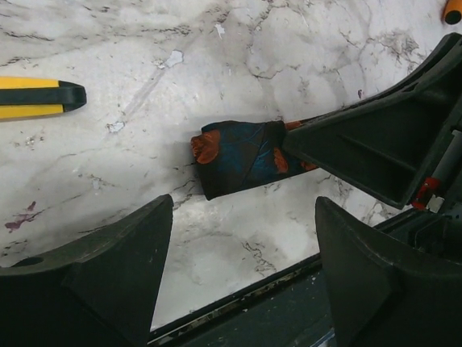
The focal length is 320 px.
Suppose a robot drags the yellow strip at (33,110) a little to the left. Relative to the image, is that toward the centre or away from the centre? Return JSON.

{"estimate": "away from the centre"}

Pulling the yellow strip toward the side edge of the photo it's closest to: left or right? Return JSON.

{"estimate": "left"}

